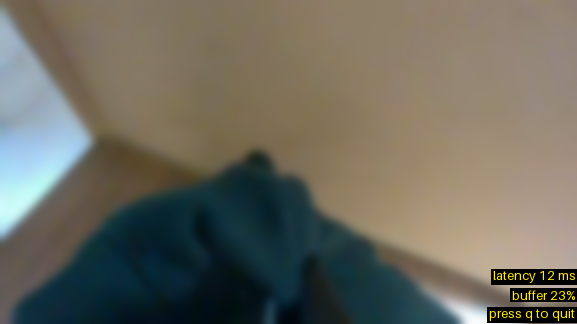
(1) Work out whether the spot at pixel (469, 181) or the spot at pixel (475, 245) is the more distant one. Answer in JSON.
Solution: {"estimate": "spot at pixel (475, 245)"}
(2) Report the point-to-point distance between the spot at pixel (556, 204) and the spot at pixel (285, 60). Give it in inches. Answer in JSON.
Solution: {"estimate_in": 13.0}
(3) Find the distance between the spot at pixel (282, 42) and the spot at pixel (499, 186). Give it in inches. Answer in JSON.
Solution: {"estimate_in": 11.1}
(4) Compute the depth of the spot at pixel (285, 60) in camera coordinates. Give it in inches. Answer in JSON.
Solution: {"estimate_in": 11.5}
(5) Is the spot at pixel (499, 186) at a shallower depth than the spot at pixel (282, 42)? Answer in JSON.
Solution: {"estimate": false}
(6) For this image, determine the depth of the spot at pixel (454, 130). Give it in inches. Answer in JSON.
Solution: {"estimate_in": 11.3}
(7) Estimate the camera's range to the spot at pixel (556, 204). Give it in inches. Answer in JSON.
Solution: {"estimate_in": 12.4}
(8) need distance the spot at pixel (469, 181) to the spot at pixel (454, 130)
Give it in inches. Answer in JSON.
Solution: {"estimate_in": 3.3}
